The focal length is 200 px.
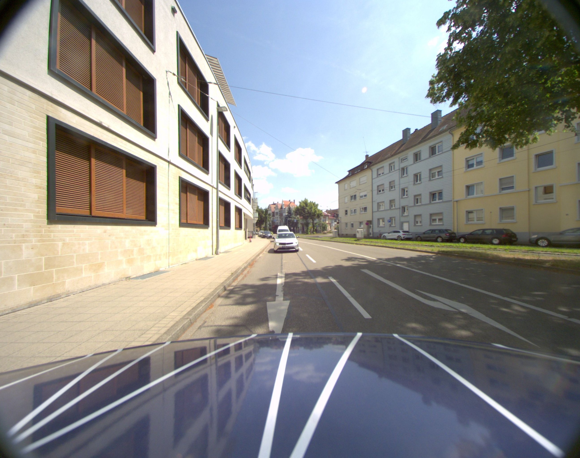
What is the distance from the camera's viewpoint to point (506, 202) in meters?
20.0

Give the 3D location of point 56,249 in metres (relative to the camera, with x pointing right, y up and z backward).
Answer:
(-4.82, -0.38, -4.19)

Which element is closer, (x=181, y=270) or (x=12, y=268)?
(x=12, y=268)

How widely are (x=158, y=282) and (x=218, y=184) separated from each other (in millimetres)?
8087

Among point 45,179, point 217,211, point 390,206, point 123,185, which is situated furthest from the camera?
point 390,206

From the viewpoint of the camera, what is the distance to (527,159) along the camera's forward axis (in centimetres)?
1861

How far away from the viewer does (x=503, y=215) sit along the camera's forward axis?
20.6m

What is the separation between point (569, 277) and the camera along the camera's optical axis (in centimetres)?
572

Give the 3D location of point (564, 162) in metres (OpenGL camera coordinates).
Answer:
(22.15, 5.61, -16.52)

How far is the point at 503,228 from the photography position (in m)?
20.2

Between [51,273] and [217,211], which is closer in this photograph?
[51,273]

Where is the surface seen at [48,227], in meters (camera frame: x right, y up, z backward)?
(-4.79, 0.07, -4.01)

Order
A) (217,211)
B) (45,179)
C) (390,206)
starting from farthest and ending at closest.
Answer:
(390,206), (217,211), (45,179)

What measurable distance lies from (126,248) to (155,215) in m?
1.57

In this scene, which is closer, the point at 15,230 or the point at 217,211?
the point at 15,230

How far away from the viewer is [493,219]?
21.0 meters

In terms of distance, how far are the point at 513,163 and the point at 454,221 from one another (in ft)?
24.9

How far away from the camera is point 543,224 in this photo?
58.7 feet

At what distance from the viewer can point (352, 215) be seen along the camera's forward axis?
147ft

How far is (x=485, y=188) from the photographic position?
2162 centimetres

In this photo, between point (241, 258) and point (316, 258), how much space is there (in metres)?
4.22

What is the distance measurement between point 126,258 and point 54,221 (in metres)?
1.88

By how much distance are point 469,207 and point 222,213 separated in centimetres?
2661
